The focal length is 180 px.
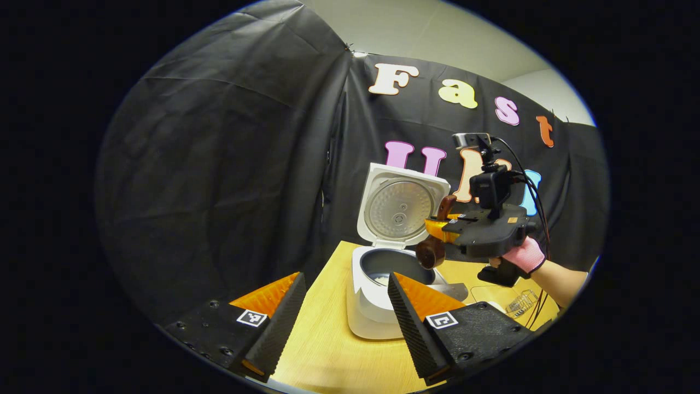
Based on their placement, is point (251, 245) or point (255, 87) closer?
point (255, 87)

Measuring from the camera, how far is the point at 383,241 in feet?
1.596

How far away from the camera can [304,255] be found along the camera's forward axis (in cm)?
86.2

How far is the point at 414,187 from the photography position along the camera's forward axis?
0.423 meters

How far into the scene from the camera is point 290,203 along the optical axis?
28.60 inches

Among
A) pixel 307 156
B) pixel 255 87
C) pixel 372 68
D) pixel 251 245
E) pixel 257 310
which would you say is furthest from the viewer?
pixel 372 68

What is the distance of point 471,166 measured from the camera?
714mm

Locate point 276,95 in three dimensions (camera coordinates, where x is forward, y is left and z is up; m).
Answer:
(0.459, 0.246, 0.403)

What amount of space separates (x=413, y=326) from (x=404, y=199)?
15.61 inches

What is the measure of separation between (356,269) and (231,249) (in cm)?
40.9

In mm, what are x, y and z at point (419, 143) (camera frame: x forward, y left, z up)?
(802, -361, 326)

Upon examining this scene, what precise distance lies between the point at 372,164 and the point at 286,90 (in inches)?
18.06

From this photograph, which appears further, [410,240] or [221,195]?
[410,240]

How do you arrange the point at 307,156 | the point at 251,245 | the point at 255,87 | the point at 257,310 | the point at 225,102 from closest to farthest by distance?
the point at 257,310 → the point at 225,102 → the point at 255,87 → the point at 251,245 → the point at 307,156

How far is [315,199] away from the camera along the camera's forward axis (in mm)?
811

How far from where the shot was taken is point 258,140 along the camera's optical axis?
1.536 feet

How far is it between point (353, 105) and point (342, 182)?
19.10 inches

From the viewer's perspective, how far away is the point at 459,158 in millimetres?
734

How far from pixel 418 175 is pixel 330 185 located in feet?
1.750

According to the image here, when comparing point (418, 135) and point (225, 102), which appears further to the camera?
point (418, 135)

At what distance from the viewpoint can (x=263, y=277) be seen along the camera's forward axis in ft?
2.068

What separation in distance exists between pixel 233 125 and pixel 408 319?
54.7 cm

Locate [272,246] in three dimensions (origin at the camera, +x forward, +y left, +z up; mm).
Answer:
(670, 326, -226)
